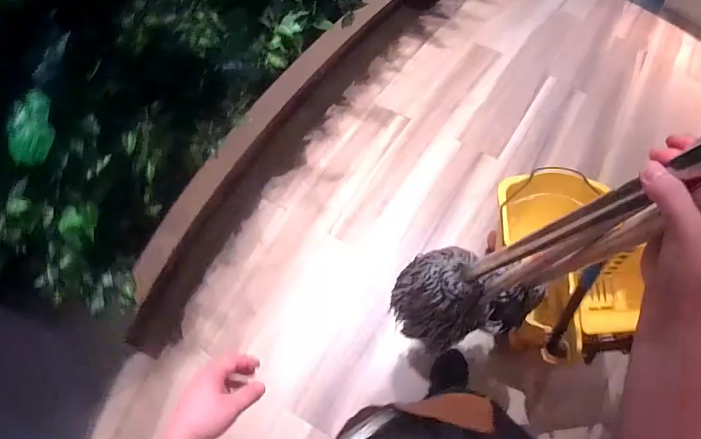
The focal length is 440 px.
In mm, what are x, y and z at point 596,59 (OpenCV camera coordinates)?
(1225, -902, 1946)

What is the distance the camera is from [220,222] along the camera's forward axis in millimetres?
1658

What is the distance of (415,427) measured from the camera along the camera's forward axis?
19.94 inches

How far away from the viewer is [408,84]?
6.542ft

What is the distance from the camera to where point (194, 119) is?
1.144m

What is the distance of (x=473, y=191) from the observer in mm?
1668

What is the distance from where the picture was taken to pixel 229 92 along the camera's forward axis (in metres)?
1.213

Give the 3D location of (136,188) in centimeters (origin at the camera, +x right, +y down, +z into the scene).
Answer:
(-57.0, -10.0, 106.1)

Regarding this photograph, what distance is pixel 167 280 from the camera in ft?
5.008

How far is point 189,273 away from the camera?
1.589 meters

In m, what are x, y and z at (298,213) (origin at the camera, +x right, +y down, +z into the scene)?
(-0.207, -0.028, 1.728)

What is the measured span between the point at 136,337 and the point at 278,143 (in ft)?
3.071

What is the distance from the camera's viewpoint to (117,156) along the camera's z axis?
0.953 meters

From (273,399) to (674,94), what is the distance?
228.3cm
